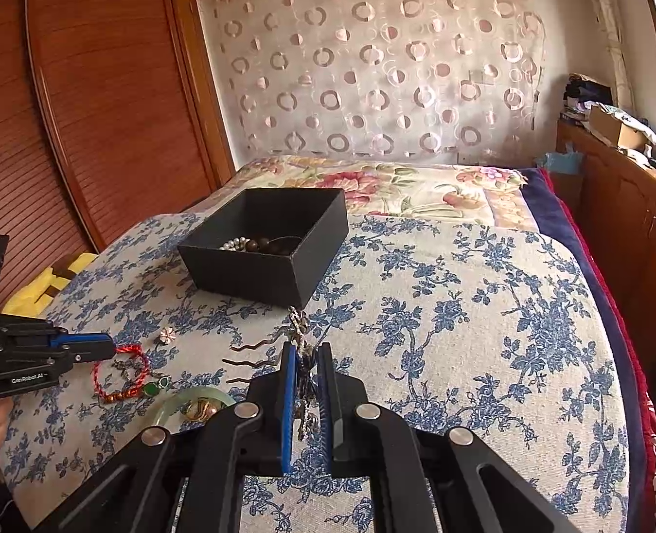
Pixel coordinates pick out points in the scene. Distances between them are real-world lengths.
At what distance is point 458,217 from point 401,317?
0.784 metres

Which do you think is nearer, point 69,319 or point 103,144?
point 69,319

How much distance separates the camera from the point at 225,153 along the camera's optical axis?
2229mm

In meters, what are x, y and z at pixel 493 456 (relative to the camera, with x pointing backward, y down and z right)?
(-0.056, 0.047, 0.043)

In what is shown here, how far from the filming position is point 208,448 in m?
0.059

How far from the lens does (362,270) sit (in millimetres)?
287

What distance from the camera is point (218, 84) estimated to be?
1938 mm

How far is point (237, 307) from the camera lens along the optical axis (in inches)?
10.48

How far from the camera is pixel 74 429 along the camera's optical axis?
0.516 ft

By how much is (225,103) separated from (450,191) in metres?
1.890

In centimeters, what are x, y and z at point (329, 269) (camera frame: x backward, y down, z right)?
(-29.3, 0.3, 0.2)

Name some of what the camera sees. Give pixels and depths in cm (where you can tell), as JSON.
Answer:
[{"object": "red cord bracelet", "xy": [123, 374]}, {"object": "green jade bangle", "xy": [176, 405]}, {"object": "small flower brooch", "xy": [165, 336], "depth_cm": 23.2}, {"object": "wooden wardrobe", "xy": [40, 121]}, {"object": "metal hair comb", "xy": [303, 374]}, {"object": "black box", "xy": [259, 272], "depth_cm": 23.7}]

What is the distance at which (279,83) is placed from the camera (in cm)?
185.5

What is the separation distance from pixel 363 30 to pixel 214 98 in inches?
48.57

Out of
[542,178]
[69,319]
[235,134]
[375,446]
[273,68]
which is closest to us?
[375,446]

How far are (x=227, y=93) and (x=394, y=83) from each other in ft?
4.135

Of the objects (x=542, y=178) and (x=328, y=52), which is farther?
(x=328, y=52)

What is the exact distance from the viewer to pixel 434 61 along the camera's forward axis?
150.0cm
